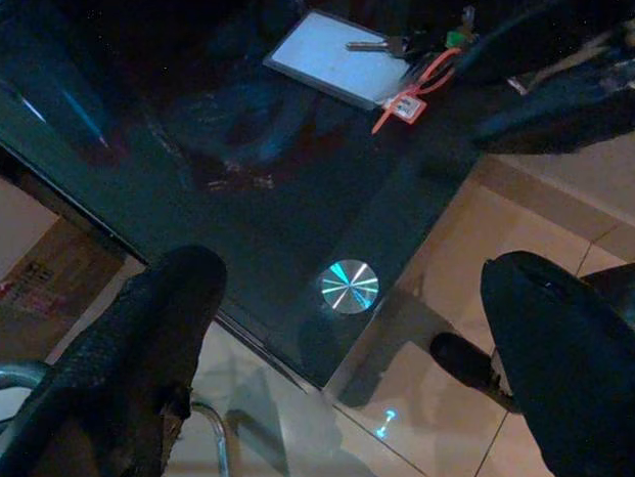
What's the distance from my viewpoint to the silver disc? Reply in plain English.

From the lens, the silver disc is about 207 millimetres away.

